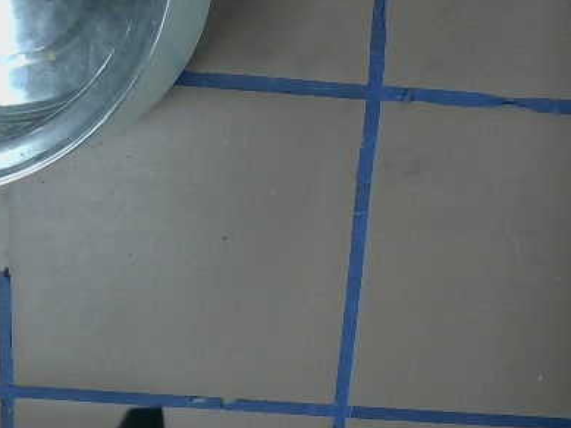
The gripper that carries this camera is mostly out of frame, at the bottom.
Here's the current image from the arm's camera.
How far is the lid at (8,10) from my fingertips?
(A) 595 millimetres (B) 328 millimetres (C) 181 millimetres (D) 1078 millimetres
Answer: B
